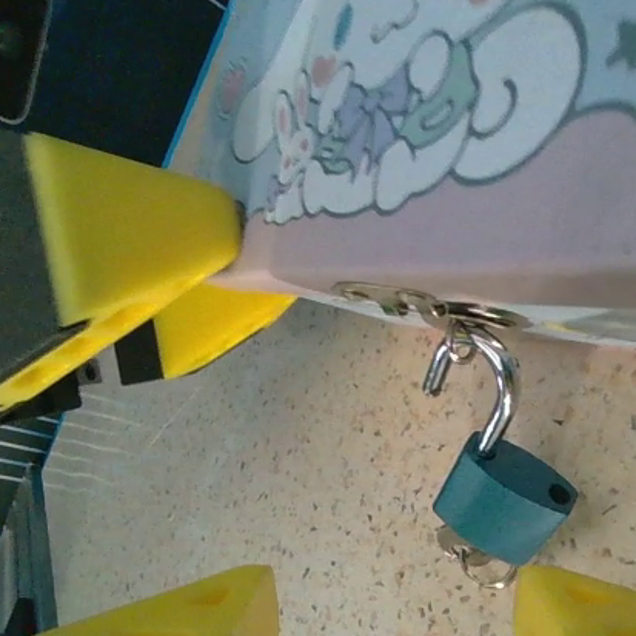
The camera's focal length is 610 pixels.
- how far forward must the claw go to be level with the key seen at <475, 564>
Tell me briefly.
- Estimated 4.0 cm.
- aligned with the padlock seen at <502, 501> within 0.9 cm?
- no
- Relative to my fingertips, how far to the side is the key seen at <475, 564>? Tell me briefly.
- I'd say 2.0 cm to the right.
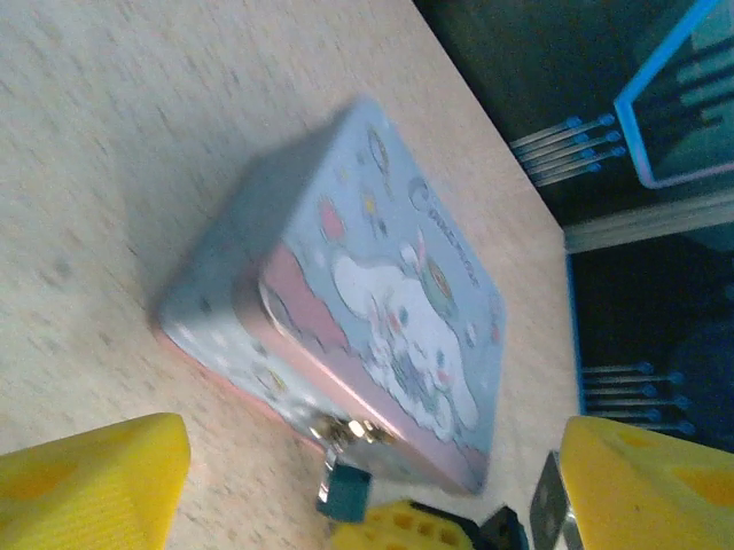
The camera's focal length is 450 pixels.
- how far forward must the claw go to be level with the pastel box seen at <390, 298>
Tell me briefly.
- Estimated 10.0 cm.
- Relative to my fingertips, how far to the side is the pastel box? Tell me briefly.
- I'd say 0.7 cm to the right.
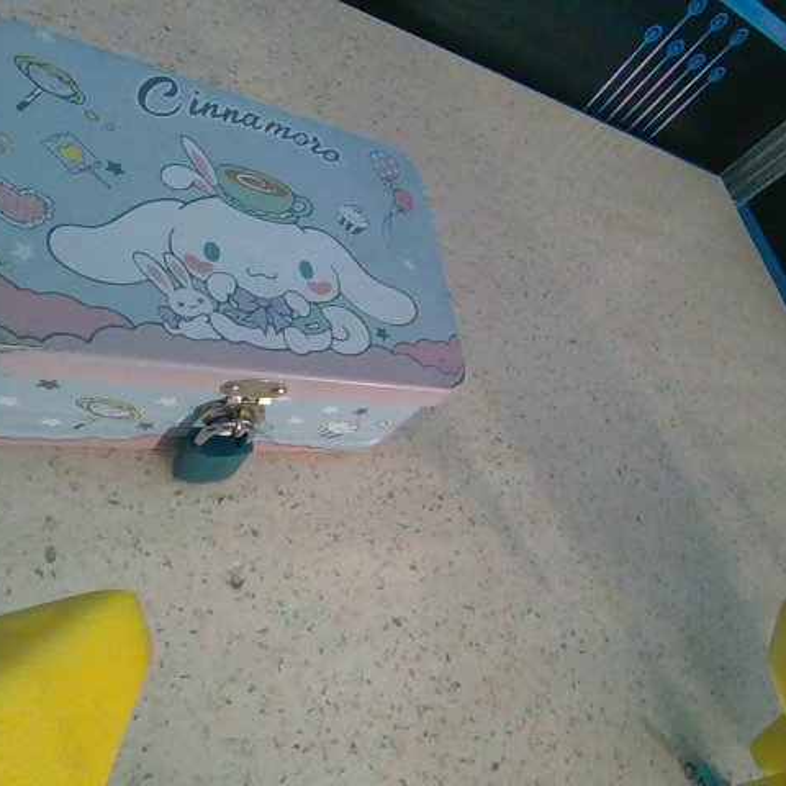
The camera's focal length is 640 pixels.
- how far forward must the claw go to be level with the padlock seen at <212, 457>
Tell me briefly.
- Estimated 13.0 cm.
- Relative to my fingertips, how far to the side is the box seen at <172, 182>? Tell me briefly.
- I'd say 10.1 cm to the left.
